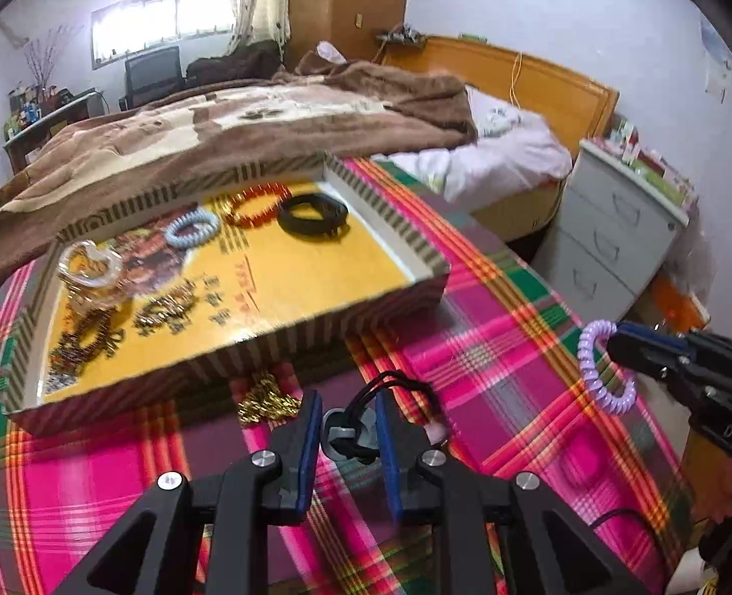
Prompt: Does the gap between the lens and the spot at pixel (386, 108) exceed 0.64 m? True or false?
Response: true

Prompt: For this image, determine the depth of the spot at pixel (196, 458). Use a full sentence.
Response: The spot at pixel (196, 458) appears at a camera distance of 0.130 m.

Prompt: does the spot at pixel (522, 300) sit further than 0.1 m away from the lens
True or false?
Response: true

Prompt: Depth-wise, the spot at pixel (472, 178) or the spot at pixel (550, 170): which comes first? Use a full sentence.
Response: Measured from the camera, the closer of the spot at pixel (472, 178) and the spot at pixel (550, 170) is the spot at pixel (472, 178).

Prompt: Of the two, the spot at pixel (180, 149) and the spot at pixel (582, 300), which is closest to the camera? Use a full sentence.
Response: Of the spot at pixel (582, 300) and the spot at pixel (180, 149), the one nearer the lens is the spot at pixel (180, 149).

